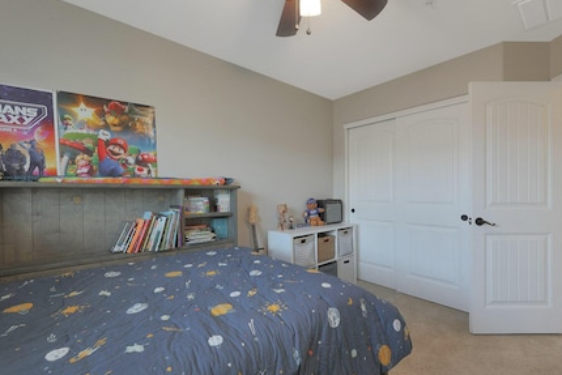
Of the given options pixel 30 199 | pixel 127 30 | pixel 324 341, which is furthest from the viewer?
pixel 127 30

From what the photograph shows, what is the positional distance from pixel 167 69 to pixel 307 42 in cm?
114

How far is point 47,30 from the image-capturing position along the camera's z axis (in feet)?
6.44

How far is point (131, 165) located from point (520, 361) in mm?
3050

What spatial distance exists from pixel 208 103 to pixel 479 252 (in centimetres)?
259

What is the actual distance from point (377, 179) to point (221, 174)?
5.80 feet

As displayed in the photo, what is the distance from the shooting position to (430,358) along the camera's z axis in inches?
70.8

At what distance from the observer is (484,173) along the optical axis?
2.11 m

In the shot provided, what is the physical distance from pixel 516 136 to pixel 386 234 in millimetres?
1567

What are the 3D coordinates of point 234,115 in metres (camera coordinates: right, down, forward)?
(-0.41, -0.67, 2.75)

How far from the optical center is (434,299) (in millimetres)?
2672

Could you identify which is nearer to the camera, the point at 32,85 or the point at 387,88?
the point at 32,85

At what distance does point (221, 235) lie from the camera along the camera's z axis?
8.25 feet

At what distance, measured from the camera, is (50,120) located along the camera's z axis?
6.40 feet

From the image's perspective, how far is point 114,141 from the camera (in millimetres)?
2154

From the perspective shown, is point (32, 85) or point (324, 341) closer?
point (324, 341)

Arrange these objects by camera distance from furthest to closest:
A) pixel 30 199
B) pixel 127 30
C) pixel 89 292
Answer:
pixel 127 30 > pixel 30 199 > pixel 89 292

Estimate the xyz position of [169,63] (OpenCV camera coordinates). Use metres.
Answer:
(-0.87, -0.99, 2.40)

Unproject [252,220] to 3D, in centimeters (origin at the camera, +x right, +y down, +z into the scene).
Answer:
(-25, 33, 280)

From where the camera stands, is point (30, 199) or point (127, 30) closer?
point (30, 199)

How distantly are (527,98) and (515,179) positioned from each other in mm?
632

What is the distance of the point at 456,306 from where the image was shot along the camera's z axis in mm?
2496

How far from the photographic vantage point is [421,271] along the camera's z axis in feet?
9.17
